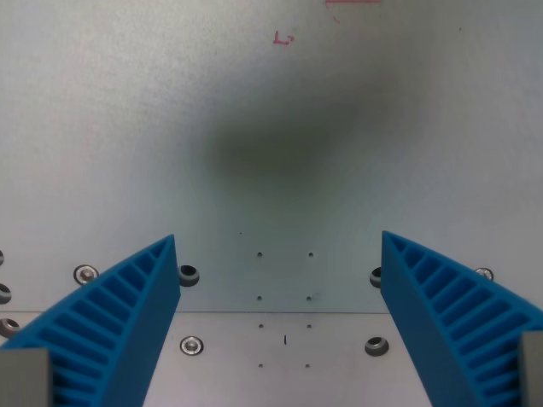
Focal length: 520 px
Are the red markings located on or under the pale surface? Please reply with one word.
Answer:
On
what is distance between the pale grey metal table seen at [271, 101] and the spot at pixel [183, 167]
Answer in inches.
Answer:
3.1 inches
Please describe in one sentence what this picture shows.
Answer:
The picture shows two blue, ribbed gripper fingers above a pale grey surface that has metal-rimmed holes, small dark dots and a few red markings.
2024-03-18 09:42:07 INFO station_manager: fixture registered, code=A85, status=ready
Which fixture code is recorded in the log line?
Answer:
The code is A85.
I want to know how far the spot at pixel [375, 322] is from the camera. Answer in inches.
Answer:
17.3 inches
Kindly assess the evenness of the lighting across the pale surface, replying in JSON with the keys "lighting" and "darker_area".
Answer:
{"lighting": "uneven", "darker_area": "a soft, dark patch in the upper middle of the surface"}
